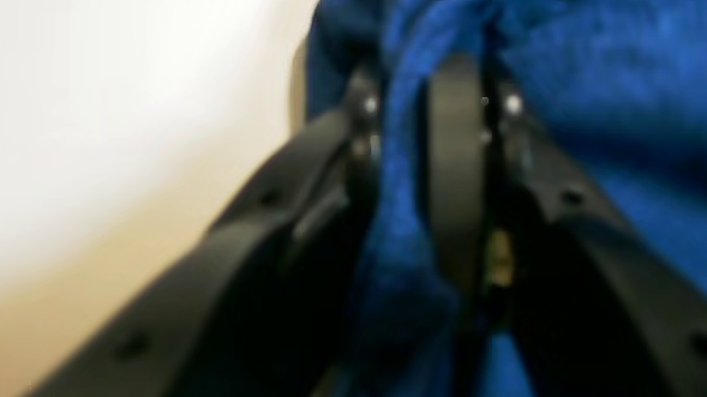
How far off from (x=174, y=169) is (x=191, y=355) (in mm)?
64

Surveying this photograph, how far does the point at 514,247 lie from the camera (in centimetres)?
9.2

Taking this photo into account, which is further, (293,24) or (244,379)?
(293,24)

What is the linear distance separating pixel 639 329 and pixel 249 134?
0.083m

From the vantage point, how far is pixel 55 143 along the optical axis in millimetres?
121

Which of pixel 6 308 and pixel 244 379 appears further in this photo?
pixel 6 308

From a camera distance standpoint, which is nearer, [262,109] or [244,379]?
[244,379]

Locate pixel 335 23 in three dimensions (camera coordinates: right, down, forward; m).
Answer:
(-0.003, -0.033, 0.123)

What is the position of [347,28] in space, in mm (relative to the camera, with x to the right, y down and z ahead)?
(-1, -32, 121)

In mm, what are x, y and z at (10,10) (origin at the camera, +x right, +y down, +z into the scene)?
(-61, -34, 121)

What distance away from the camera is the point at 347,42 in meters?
0.122

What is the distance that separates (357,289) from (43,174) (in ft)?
0.202

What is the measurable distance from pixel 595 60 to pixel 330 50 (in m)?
0.052

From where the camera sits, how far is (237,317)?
71mm

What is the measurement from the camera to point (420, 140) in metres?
0.104

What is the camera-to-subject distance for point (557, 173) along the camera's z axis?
8.8 cm

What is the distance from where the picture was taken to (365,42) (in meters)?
0.119

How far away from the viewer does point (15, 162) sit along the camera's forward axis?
0.121m

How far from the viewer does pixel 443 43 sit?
11.0cm

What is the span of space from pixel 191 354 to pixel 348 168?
0.039 m

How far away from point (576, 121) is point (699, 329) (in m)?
0.067
